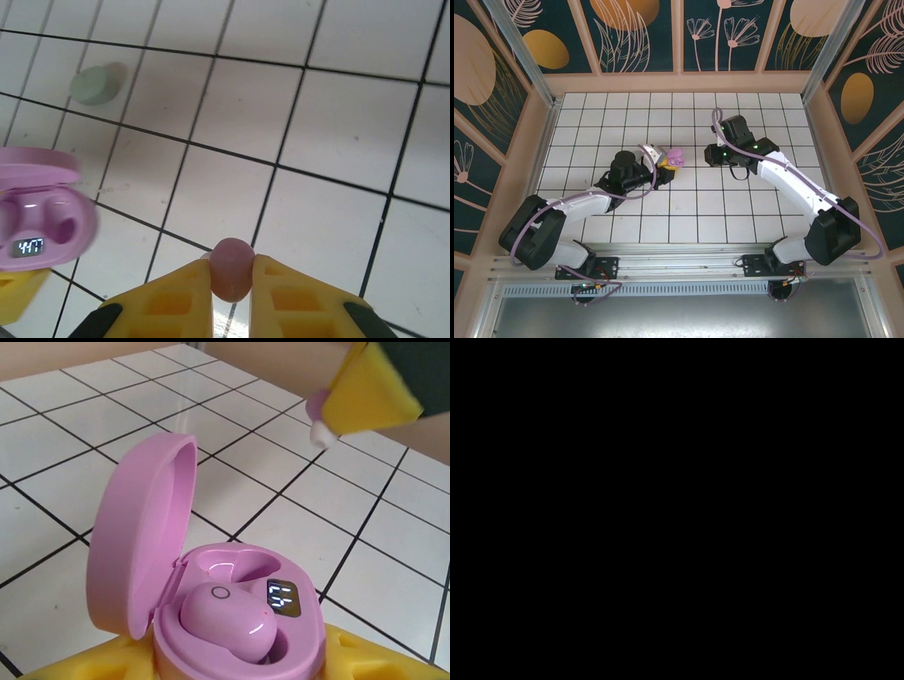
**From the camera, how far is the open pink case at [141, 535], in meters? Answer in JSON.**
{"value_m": 0.056}

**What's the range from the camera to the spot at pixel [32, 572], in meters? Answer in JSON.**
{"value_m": 0.271}

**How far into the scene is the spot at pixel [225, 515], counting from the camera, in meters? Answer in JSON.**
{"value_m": 0.364}

